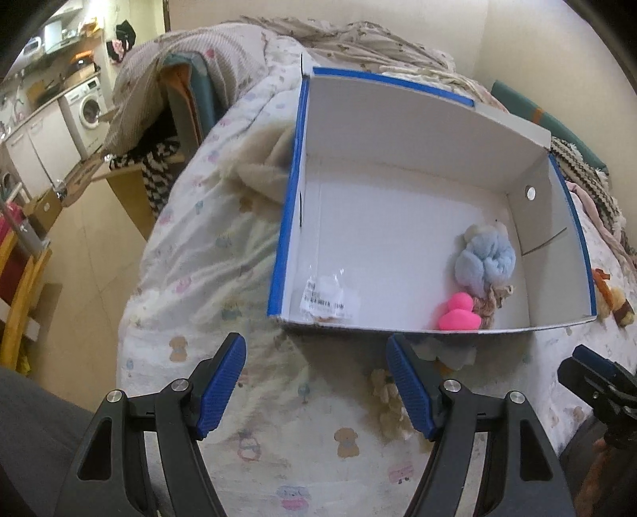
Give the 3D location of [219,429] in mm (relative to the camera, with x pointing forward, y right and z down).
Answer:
(166, -82, 136)

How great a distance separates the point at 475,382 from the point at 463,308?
84 mm

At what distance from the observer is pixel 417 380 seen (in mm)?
78

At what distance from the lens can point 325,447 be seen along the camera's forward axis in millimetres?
166

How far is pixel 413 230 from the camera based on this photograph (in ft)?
0.890

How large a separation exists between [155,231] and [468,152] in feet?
1.393

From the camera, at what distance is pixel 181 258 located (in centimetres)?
25.3

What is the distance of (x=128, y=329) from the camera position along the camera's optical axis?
0.644 ft

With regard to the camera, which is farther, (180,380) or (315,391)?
(315,391)

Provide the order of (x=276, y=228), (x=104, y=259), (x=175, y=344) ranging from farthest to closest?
(x=104, y=259) → (x=276, y=228) → (x=175, y=344)

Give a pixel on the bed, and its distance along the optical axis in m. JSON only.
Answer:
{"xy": [223, 254], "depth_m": 0.268}

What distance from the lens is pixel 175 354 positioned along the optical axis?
0.647 feet

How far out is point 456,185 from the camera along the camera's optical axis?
0.981 ft

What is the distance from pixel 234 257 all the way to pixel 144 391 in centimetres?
17.6

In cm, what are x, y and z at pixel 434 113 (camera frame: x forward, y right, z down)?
(20.6, 13.1, -17.2)

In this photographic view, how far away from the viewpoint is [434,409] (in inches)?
2.50

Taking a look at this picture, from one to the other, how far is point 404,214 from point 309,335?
0.179m

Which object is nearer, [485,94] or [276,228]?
[276,228]
